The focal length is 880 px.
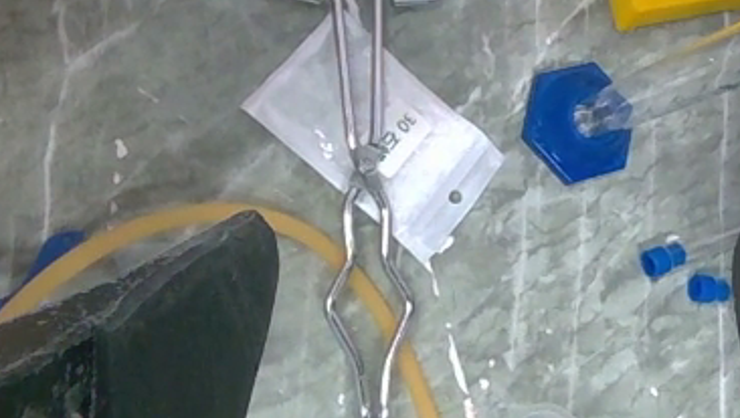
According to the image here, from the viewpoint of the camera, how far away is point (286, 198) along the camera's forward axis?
35.4 centimetres

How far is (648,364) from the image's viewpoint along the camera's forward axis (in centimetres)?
38.3

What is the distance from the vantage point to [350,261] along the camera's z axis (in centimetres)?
35.2

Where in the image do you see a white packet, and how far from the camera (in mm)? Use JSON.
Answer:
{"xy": [441, 174], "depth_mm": 367}

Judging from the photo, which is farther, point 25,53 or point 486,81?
point 486,81

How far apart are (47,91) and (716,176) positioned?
0.950 ft

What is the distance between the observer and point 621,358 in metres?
0.381

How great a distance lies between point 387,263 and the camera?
0.353 m

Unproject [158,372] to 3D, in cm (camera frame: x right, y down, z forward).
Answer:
(-2.4, 1.9, 11.1)

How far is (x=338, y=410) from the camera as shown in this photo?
1.152 feet

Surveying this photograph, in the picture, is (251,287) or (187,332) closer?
(187,332)

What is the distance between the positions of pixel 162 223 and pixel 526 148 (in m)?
0.154

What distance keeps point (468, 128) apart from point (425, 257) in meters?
0.058

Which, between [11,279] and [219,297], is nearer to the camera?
[219,297]

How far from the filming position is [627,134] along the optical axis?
38.7 centimetres

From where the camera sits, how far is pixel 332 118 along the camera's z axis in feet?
1.180

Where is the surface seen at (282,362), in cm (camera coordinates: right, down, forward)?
(-3.1, 5.7, 34.8)
